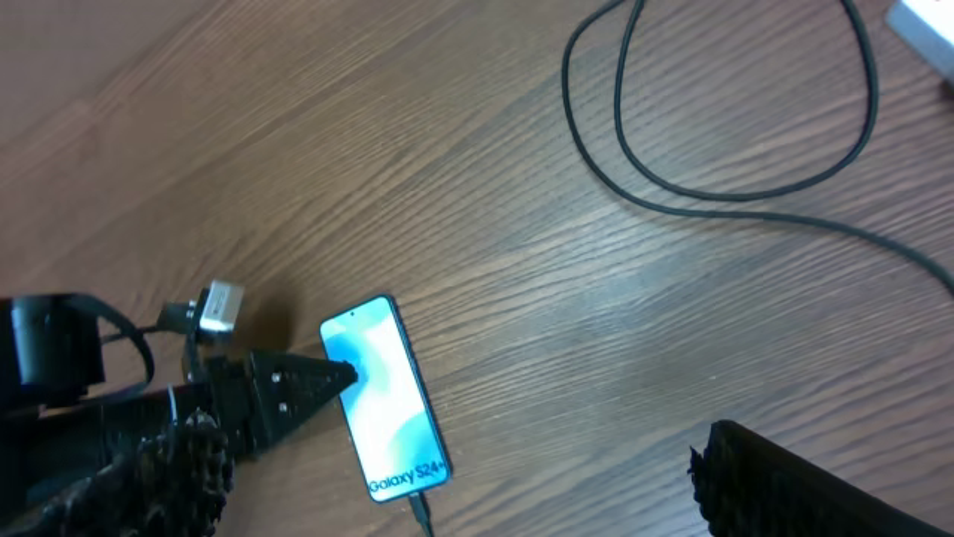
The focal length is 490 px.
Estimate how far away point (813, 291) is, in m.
0.319
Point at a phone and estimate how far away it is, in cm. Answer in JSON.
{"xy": [395, 439], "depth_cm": 39.5}
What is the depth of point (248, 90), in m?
0.479
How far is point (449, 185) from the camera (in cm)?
40.4
